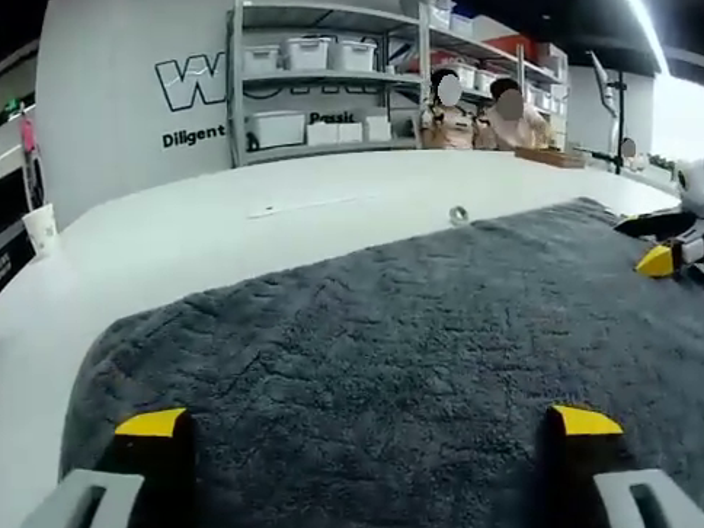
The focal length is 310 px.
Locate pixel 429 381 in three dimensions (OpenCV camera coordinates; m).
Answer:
(0.034, 0.051, 0.124)

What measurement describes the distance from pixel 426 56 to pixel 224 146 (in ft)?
6.039

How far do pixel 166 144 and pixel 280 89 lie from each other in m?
1.057

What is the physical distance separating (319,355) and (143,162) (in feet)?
8.583

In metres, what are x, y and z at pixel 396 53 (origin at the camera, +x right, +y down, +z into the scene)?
(0.429, -2.192, 2.623)

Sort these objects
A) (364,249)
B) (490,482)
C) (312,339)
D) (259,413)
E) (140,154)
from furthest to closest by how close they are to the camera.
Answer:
(140,154) → (364,249) → (312,339) → (259,413) → (490,482)

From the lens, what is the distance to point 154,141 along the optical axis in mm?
1955

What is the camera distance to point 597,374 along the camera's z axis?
0.112 m

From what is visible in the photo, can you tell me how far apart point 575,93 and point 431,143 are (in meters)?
4.354

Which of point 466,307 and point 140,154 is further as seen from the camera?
point 140,154

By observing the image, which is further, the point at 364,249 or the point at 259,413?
the point at 364,249

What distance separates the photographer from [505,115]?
63.83 inches

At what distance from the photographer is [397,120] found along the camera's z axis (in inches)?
107.44

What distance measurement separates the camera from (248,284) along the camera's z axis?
207 mm

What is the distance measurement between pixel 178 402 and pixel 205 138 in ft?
8.499

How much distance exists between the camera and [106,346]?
0.460 ft

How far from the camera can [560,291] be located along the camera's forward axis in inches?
7.22

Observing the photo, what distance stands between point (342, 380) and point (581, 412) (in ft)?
0.331

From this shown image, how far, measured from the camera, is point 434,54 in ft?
9.168

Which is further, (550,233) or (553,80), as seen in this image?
(553,80)

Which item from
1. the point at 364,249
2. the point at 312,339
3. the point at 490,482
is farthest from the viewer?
the point at 364,249

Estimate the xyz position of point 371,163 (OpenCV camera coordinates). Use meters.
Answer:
(0.047, -0.251, 0.740)

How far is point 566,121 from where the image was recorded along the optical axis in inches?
145.95
